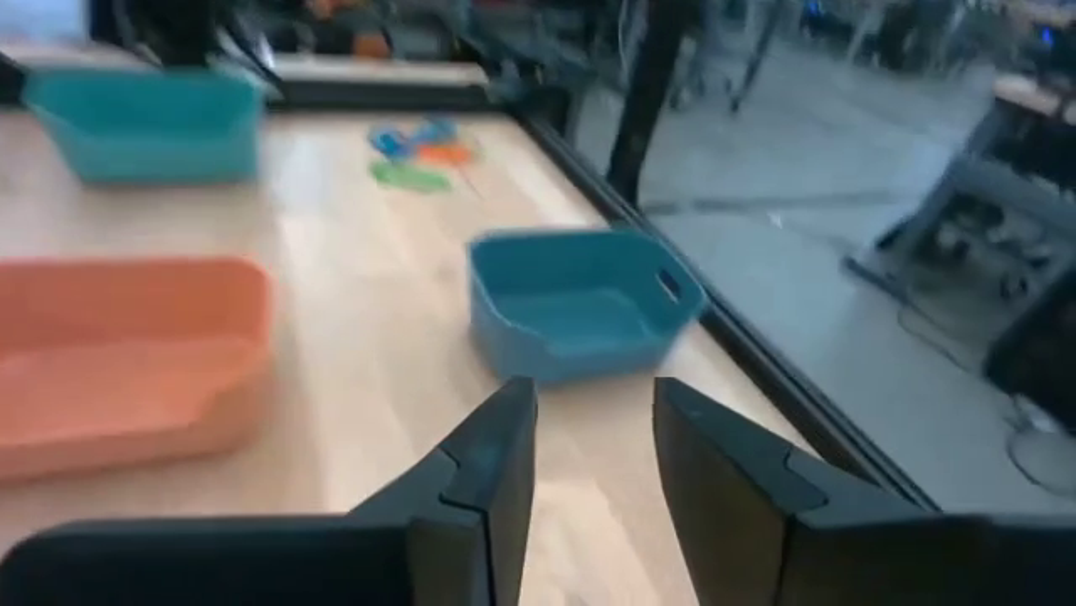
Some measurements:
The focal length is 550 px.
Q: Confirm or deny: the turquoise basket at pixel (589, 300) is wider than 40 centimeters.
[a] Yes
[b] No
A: b
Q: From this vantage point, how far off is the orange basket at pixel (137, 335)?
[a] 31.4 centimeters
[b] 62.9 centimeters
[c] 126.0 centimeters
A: a
